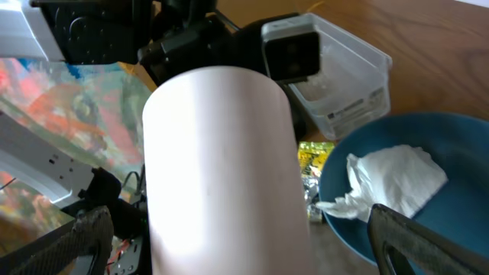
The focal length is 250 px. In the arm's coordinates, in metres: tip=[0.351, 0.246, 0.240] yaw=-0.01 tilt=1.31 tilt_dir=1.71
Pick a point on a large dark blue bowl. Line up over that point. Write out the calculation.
Large dark blue bowl: at (451, 134)
Where the gripper would land: (241, 226)
Gap right in the image ≈ 0.161 m
Gap up in the image ≈ 0.175 m
Image right, in the arm's axes = (cos(yaw), sin(yaw)) = (cos(-0.01), sin(-0.01)) = (1.000, -0.010)
Image up, in the arm's axes = (-sin(yaw), cos(yaw)) = (0.010, 1.000)
Move = gap right × image right + gap up × image up = 0.161 × (1.000, -0.010) + 0.175 × (0.010, 1.000) = (0.163, 0.173) m
Goal = tip + move = (0.351, 0.246) + (0.163, 0.173) = (0.514, 0.419) m
Length of the move = √(0.163² + 0.173²) = 0.238 m
Lined up before the move (within 0.02 m)? 0.238 ≥ 0.02, so no
